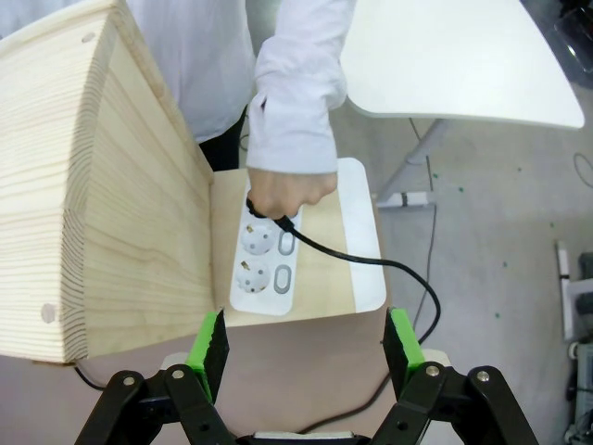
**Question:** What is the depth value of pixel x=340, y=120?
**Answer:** 152.6 centimeters

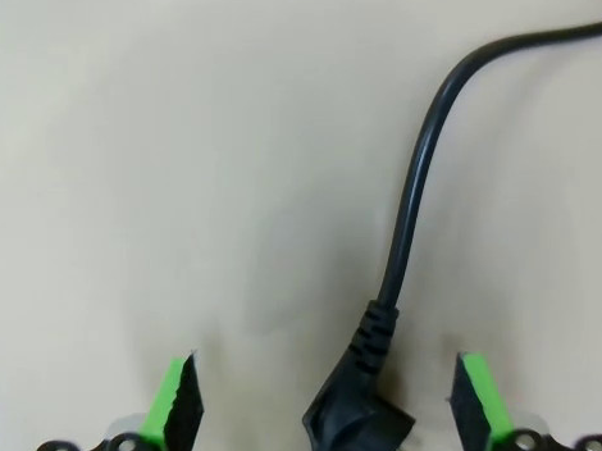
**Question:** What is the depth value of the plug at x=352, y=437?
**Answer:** 14.3 centimeters

